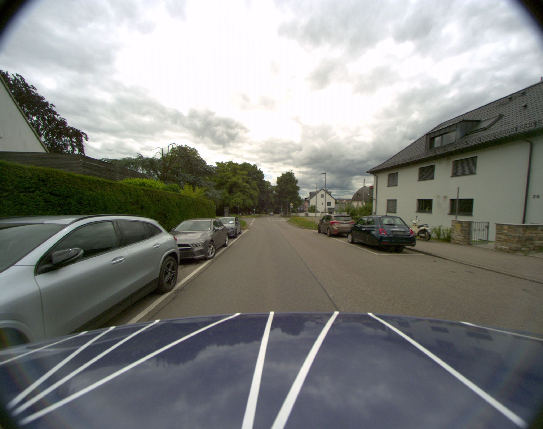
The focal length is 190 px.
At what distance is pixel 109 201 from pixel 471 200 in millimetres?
20002

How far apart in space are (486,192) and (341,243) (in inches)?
393

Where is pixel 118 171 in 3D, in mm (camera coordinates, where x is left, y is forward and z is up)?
(10751, 13277, 3111)

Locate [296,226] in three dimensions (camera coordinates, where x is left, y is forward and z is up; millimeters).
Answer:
(-2972, 23179, -1196)

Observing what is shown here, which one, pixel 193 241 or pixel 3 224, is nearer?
pixel 3 224

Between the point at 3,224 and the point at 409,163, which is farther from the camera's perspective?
the point at 409,163

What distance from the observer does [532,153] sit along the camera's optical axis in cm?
990

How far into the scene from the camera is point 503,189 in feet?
36.4

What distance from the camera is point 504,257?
7.09 meters

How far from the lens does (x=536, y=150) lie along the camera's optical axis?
32.0 feet

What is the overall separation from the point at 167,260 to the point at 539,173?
670 inches

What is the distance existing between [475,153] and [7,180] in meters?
21.0

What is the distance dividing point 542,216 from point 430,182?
6.75 meters

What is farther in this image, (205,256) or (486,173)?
(486,173)

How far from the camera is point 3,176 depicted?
13.1ft

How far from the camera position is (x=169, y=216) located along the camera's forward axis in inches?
409

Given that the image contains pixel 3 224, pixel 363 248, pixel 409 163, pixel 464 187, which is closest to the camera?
pixel 3 224

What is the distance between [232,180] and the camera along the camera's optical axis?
50674 millimetres

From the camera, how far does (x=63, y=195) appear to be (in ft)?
16.5

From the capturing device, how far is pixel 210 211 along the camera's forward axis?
57.4ft

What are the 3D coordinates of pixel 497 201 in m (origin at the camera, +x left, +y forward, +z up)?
(-13.43, 11.36, 0.90)

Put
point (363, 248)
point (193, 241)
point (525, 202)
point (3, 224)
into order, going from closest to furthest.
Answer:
point (3, 224)
point (193, 241)
point (363, 248)
point (525, 202)

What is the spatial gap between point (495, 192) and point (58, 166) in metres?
24.5
